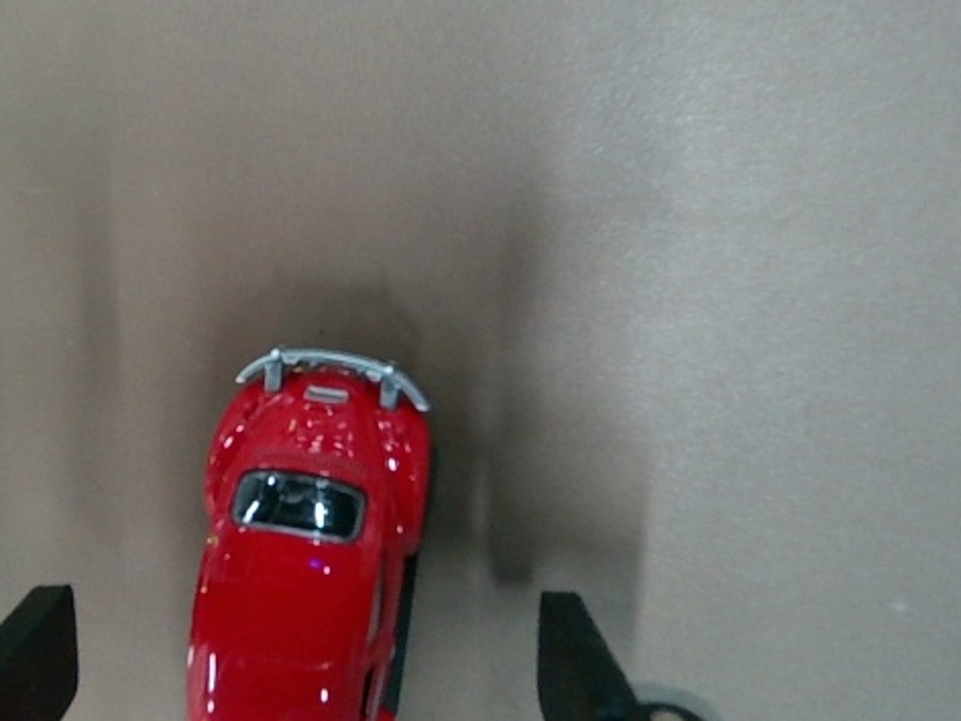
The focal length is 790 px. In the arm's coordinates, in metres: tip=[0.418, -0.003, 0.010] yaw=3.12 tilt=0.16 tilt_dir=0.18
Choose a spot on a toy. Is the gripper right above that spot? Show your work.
Toy: at (318, 459)
Where the gripper would land: (315, 611)
Gap right in the image ≈ 0.004 m
Gap up in the image ≈ 0.037 m
Image right, in the arm's axes = (cos(yaw), sin(yaw)) = (cos(3.12), sin(3.12)) = (-1.000, 0.022)
Image up, in the arm's axes = (-sin(yaw), cos(yaw)) = (-0.022, -1.000)
Move = gap right * image right + gap up * image up = 0.004 * (-1.000, 0.022) + 0.037 * (-0.022, -1.000) = (-0.005, -0.037) m
Target = tip + move = (0.418, -0.003) + (-0.005, -0.037) = (0.413, -0.040) m
Length of the move = sqrt((-0.005)^2 + (-0.037)^2) = 0.037 m
Lined up (within 0.02 m)? 0.037 >= 0.02, so no
